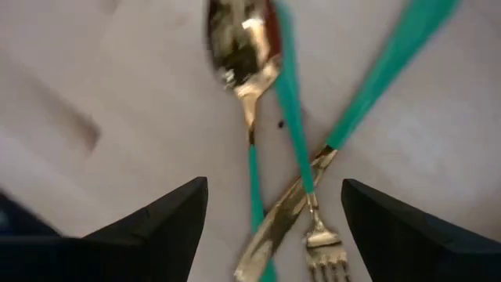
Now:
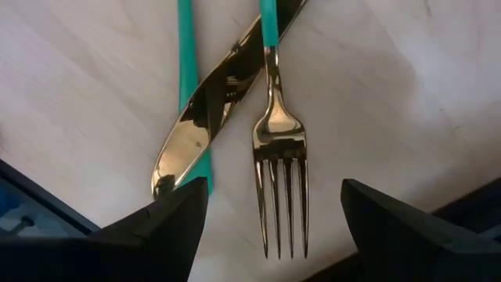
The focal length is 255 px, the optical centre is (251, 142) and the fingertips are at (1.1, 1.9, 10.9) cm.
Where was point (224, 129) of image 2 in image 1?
[281, 244]
